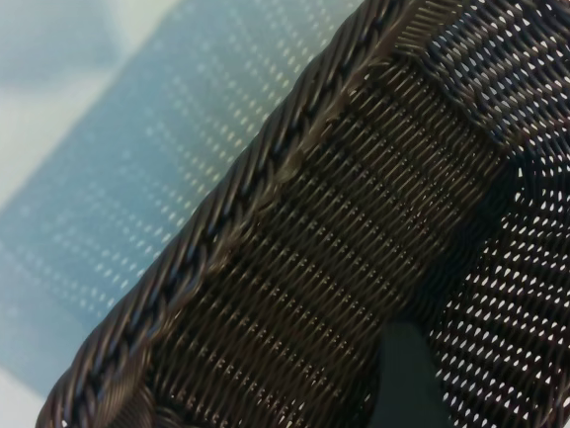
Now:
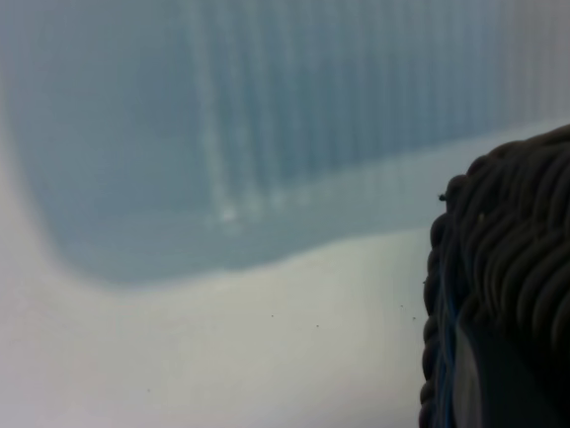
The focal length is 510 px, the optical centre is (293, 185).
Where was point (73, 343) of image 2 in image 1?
out of view
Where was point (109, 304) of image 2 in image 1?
out of view
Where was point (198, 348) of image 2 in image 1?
out of view
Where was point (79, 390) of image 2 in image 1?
out of view
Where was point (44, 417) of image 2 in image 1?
out of view
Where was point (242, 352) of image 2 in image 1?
out of view
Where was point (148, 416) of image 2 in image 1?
out of view
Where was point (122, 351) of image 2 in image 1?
out of view
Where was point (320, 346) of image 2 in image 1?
out of view
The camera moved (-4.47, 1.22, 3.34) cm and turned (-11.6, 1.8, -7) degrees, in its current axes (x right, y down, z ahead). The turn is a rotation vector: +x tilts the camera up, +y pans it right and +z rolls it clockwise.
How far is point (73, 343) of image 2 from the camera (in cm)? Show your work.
In image 1: out of view, so can't triangulate
Depth by eye ≈ 22.7 cm
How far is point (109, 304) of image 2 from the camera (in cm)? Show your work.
In image 1: out of view, so can't triangulate
Depth by eye ≈ 22.7 cm
